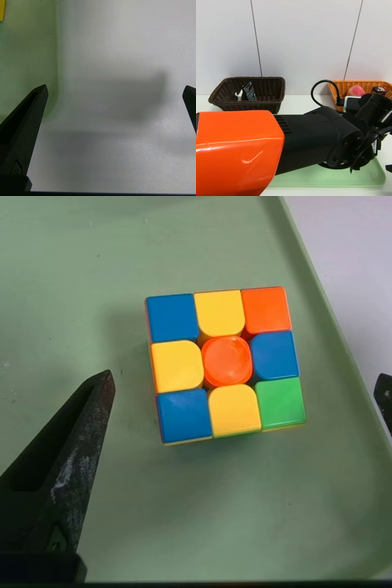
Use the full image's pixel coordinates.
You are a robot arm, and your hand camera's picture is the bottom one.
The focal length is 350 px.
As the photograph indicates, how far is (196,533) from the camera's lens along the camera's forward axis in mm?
176

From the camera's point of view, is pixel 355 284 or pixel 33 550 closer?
pixel 33 550

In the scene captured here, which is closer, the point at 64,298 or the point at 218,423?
the point at 218,423

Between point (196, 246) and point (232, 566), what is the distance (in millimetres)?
171

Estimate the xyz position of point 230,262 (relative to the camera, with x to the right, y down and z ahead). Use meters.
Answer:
(0.020, -0.073, 0.197)

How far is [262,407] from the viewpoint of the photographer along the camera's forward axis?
130 millimetres

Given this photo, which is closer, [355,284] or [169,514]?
[169,514]

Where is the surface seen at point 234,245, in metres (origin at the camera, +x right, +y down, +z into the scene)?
(0.023, -0.083, 0.199)

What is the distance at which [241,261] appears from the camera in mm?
198

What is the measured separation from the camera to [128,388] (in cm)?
18.2

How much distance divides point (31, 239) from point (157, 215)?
67 mm

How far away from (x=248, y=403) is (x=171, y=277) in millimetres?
97

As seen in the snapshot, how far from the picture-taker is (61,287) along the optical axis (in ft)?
0.607

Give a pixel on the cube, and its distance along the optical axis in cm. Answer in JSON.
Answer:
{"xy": [225, 364], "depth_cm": 13.1}

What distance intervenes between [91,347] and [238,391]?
3.53 inches

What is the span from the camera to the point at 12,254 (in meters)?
0.185

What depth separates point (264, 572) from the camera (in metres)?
0.176

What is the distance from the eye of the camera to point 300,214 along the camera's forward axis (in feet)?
0.692
